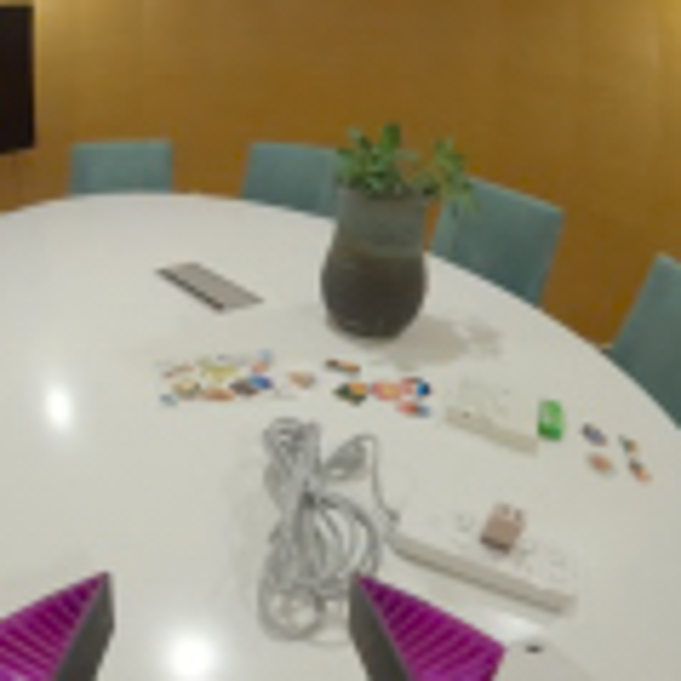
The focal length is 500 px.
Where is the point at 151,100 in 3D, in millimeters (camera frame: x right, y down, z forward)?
(-1257, -1779, 3139)

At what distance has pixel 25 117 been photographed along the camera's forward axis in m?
2.383

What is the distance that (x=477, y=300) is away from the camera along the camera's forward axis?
123.6 centimetres

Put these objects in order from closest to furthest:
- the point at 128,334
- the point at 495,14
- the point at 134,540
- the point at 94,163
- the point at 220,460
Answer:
1. the point at 134,540
2. the point at 220,460
3. the point at 128,334
4. the point at 94,163
5. the point at 495,14

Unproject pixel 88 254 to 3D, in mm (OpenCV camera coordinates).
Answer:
(-684, -255, 1255)

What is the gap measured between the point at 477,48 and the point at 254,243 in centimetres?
219.3

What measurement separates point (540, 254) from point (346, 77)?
2093 millimetres

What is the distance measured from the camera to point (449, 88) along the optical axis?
9.099ft

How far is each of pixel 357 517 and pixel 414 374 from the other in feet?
1.451

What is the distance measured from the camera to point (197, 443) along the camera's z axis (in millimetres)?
631

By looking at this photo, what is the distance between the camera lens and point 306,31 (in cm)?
290.4

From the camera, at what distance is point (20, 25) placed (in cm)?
204.8

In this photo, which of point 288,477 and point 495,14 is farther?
point 495,14

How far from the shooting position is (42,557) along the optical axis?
42.2 cm

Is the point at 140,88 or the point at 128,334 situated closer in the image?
the point at 128,334

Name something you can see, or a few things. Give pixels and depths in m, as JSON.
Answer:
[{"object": "wooden wall", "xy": [283, 42], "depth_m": 2.957}, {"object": "white power strip", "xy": [483, 557], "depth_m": 0.485}]

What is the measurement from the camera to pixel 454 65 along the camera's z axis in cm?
269.3

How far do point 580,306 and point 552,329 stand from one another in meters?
1.754
